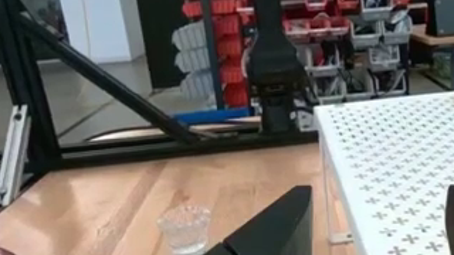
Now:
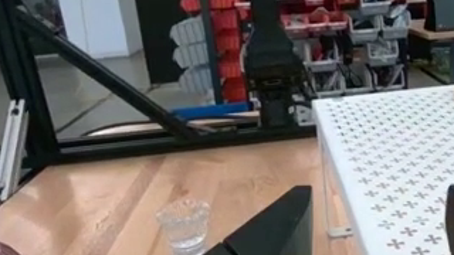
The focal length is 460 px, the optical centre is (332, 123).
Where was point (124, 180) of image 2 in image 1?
[125, 186]
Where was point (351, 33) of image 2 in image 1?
[352, 38]
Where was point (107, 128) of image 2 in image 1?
[108, 133]
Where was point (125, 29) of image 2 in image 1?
[127, 34]
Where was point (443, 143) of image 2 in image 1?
[444, 150]
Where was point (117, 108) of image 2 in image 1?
[118, 113]
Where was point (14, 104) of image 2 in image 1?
[17, 109]
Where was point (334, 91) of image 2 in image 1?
[335, 96]
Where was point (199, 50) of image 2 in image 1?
[200, 55]
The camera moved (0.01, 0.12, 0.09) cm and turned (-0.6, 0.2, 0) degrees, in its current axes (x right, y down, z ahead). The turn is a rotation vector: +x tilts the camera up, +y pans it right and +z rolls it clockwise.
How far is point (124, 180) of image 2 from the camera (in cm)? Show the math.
Match in image 1: (125, 186)
Lens distortion: small
With the camera's turn undone = (125, 186) rotated by (0.6, -0.2, 0) degrees = (123, 181)
Shift in x = 123 − 124 = -1 px, too small to triangulate
Depth ≈ 62.0 cm
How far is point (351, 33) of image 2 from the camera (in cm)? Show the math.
Match in image 1: (352, 38)
Lens distortion: small
With the camera's turn undone = (352, 38) rotated by (0.6, -0.2, 0) degrees = (350, 33)
Shift in x = 350 − 351 = -1 px, too small to triangulate
Depth ≈ 222.8 cm
